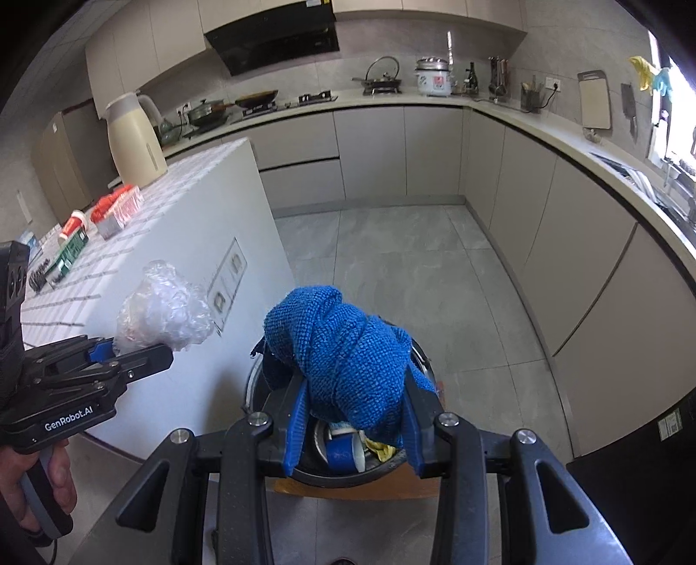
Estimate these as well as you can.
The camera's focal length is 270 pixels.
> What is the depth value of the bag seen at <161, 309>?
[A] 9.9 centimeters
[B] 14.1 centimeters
[B]
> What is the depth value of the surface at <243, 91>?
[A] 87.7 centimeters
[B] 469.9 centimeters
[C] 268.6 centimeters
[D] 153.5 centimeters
[D]
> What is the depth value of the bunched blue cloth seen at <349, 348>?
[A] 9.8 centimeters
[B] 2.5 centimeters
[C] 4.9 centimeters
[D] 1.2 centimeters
[A]
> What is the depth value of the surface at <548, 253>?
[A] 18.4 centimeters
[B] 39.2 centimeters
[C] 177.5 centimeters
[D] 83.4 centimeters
[D]
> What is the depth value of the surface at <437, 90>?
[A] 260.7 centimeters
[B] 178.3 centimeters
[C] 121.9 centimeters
[C]
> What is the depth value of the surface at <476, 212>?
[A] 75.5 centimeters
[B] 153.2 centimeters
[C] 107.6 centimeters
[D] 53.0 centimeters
[B]
